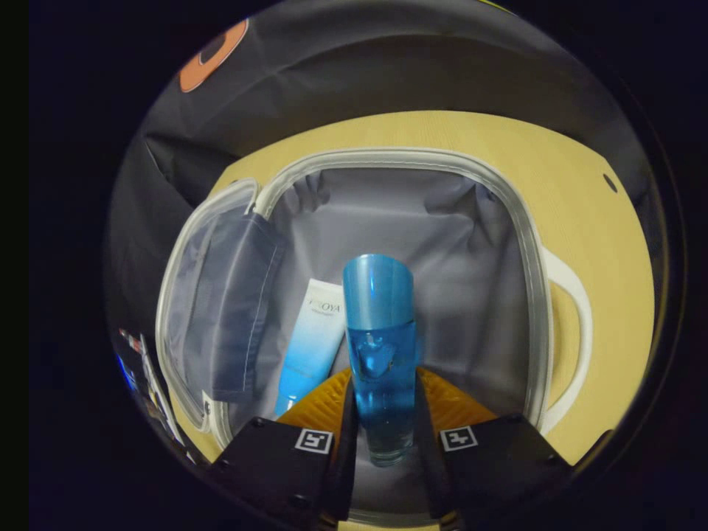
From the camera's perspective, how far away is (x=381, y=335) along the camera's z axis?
0.106 m

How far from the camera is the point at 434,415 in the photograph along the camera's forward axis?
79mm

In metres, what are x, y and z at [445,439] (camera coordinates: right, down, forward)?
(0.030, 0.066, 0.057)

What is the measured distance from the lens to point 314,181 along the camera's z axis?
0.226 m

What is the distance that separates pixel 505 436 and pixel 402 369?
0.063 m

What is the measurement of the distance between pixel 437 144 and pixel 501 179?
23.1 centimetres

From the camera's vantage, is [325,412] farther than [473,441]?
Yes

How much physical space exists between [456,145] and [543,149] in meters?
0.154

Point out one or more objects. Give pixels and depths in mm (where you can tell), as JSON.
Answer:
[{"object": "open suitcase", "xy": [530, 243]}, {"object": "blue bottle", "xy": [380, 355], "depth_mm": 104}, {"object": "tube", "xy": [312, 331]}]

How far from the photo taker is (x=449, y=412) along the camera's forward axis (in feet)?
0.259

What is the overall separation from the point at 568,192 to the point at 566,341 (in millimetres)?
230

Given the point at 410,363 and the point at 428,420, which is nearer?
the point at 428,420

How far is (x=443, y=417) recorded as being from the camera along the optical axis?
0.076m

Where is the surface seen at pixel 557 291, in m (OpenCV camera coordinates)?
(0.201, 0.024, 0.178)

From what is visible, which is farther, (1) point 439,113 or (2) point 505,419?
(1) point 439,113

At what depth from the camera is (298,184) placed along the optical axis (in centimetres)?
22.7

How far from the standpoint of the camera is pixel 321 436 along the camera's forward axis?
0.216 feet

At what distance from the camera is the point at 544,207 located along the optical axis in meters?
0.227
